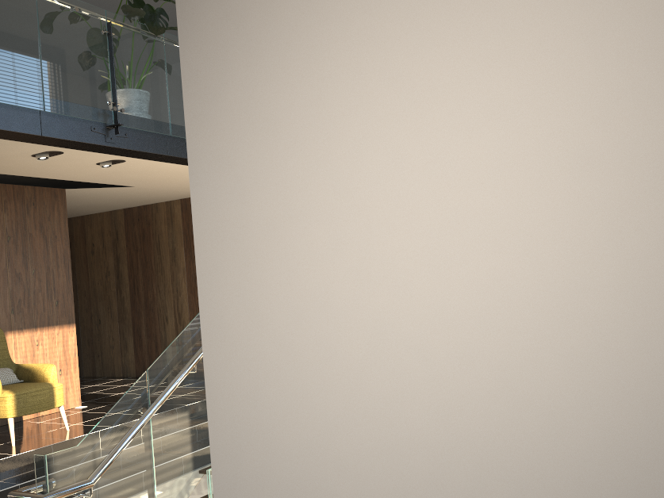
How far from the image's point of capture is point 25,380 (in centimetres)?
725

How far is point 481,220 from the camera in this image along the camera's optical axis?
52 cm

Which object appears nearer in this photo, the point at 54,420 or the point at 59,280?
the point at 54,420

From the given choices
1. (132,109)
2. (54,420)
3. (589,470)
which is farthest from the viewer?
(54,420)

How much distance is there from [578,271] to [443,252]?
0.32 feet

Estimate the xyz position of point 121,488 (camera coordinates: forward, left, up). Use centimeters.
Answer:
(396, 120, -137)

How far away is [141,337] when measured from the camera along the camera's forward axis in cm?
1095

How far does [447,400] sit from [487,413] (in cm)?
3

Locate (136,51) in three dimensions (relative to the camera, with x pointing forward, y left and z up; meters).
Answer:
(6.65, 1.85, 1.87)

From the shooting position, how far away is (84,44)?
240 inches

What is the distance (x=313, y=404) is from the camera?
59 centimetres

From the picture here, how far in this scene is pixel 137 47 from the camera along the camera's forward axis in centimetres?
666

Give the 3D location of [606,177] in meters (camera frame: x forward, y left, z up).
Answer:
(0.47, -0.18, 0.05)

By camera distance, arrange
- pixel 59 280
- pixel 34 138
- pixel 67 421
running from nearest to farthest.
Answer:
pixel 34 138 < pixel 67 421 < pixel 59 280

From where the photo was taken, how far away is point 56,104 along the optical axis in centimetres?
577

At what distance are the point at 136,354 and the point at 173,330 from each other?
0.88 m

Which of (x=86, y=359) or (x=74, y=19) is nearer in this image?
(x=74, y=19)

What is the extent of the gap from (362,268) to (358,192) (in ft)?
0.20

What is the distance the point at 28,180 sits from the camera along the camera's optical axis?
9625 millimetres

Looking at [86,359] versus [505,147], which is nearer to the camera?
[505,147]

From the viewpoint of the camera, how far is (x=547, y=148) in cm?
49

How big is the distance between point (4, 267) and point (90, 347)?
403cm

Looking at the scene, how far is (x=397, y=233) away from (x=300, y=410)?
0.57 feet
